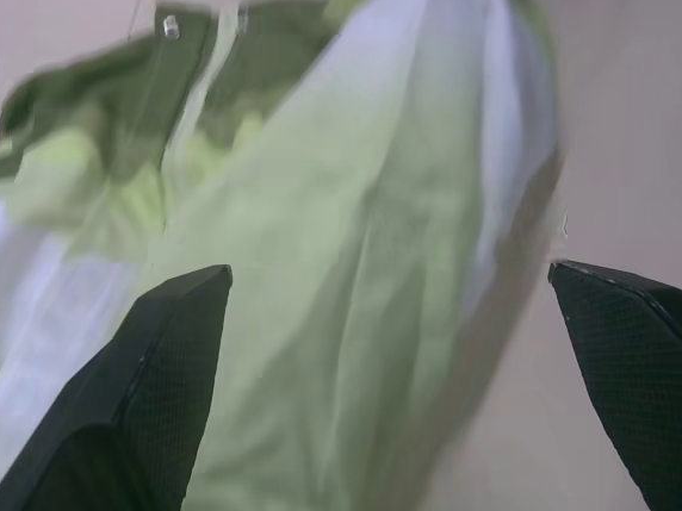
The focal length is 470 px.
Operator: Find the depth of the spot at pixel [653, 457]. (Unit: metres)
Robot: 0.073 metres.
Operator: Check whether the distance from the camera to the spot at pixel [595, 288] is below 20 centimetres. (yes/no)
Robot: Yes.
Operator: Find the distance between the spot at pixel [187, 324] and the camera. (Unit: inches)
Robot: 3.0 inches.
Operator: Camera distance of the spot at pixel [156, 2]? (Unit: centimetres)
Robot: 41.4 centimetres.
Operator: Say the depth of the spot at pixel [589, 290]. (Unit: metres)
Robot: 0.089 metres.
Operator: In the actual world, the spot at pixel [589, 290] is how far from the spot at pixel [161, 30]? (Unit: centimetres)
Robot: 37.3 centimetres.
